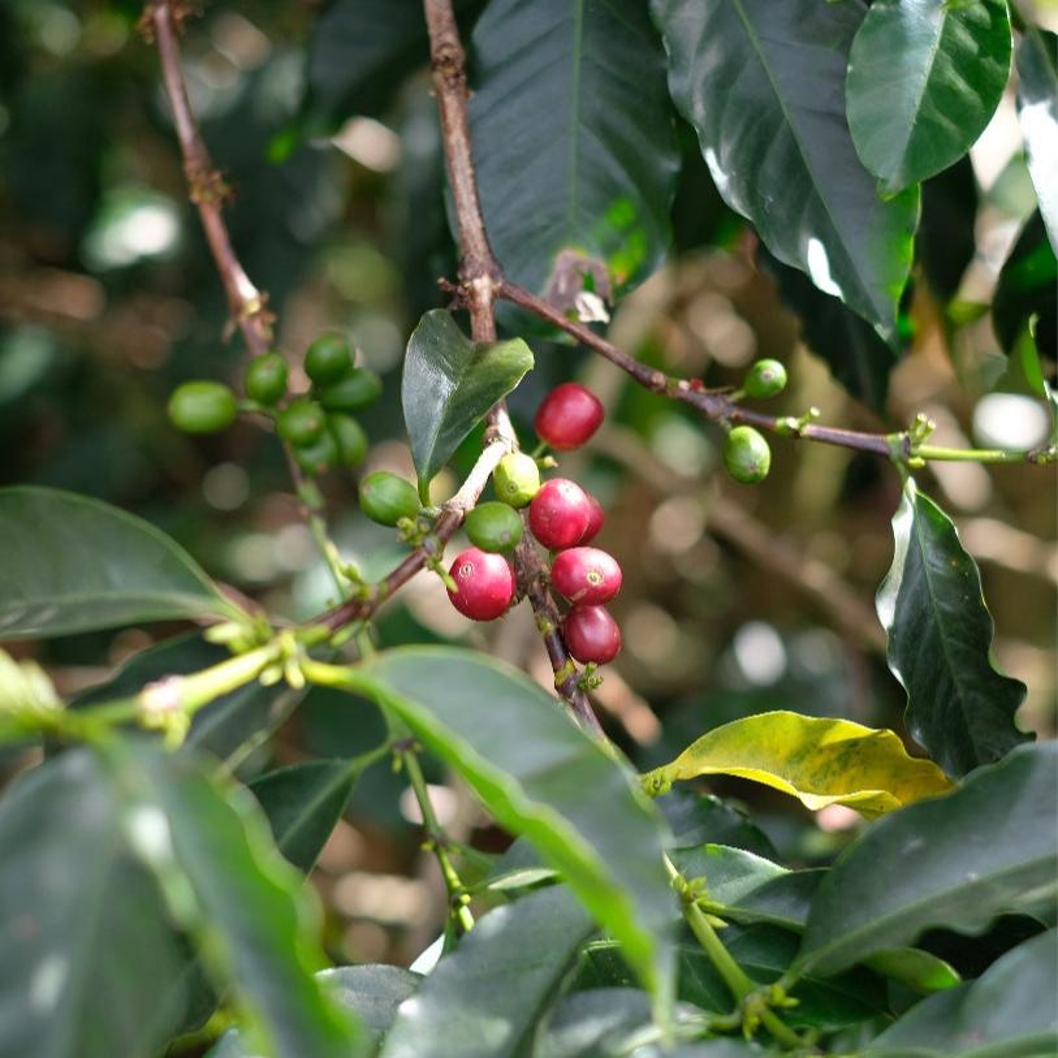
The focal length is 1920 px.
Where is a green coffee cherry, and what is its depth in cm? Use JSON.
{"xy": [202, 407], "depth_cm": 43.1}
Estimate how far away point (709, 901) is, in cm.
34.5
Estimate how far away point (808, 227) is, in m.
0.38
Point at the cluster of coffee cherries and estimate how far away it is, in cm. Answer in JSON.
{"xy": [551, 529], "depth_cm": 34.8}
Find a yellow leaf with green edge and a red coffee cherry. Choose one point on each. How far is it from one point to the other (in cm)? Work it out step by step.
Yellow leaf with green edge: at (810, 763), depth ≈ 36.0 cm
Red coffee cherry: at (482, 584), depth ≈ 33.6 cm
Gap across the image ≈ 7.0 cm
Depth gap = 36.0 − 33.6 = 2.4 cm
Total distance = √(gap across the image² + depth gap²) = √(7.0² + 2.4²) = 7.4 cm
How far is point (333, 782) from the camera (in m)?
0.37
